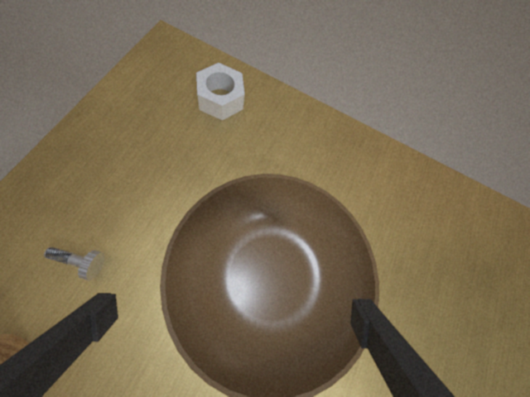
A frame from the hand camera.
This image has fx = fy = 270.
How far across, left or right, is the bowl at (267, 287) from the jaws?
15mm right
Sideways adjustment for the nut at (223, 82)?
25mm left
Which is closer to the manipulator's fingertips, the bolt at (84, 264) or the spot at (180, 35)?
the bolt at (84, 264)
How much should the claw move across and up or down to aim at the spot at (493, 387)?
181mm right / 100mm down
Tool tip moves 38mm along its heading. Still short of the bowl at (267, 287) afterwards?
yes
